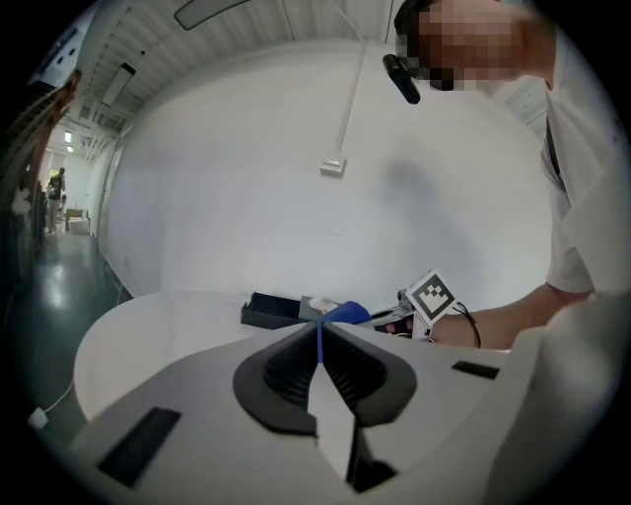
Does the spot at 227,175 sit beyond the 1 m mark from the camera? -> nope
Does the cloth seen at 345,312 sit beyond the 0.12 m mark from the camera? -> yep
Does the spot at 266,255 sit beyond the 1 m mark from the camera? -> nope
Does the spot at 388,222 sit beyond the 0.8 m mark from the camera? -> nope
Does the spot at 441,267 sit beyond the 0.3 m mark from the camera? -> yep
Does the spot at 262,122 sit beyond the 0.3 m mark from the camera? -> yep
